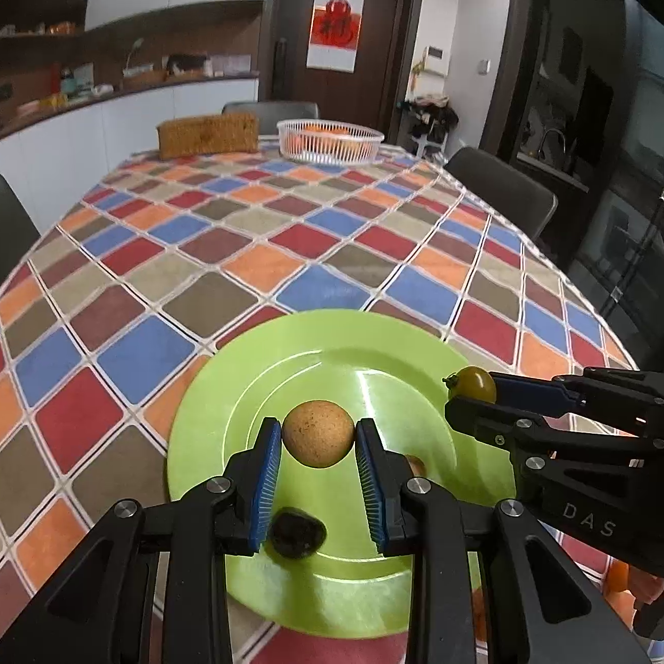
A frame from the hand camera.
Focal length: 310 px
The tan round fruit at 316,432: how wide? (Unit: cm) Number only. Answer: 2.7
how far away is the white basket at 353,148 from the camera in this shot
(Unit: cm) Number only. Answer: 61.6
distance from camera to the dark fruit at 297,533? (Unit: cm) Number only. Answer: 12.8
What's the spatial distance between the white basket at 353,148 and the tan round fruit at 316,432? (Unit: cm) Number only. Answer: 70.5
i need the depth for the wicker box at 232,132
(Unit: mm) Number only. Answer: 614
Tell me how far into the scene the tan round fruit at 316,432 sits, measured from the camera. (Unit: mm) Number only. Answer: 111
